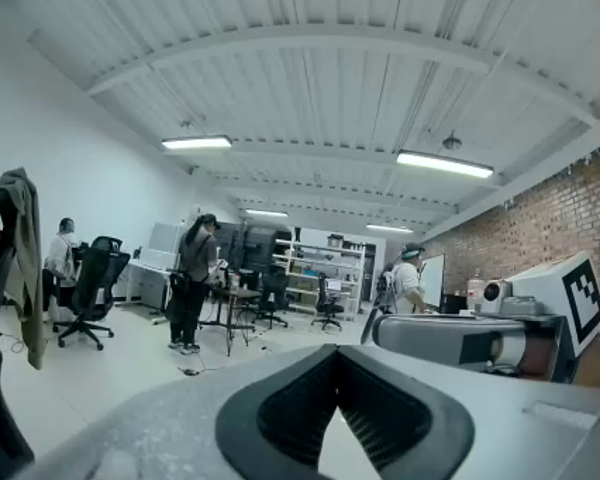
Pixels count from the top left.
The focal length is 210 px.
the spot at x=471, y=210 camera distance	10.3ft
the spot at x=344, y=211 ↔ the spot at x=304, y=232 distance	3.4ft
camera-to-spot at x=344, y=211 distance	15.6ft
